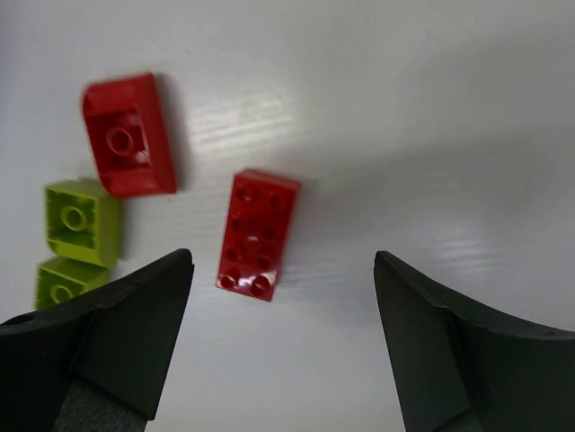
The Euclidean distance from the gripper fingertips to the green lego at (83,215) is 11.5 cm.
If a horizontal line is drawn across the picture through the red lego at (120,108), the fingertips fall below it.
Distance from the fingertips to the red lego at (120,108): 10.7 cm.
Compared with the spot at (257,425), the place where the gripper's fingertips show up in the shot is higher.
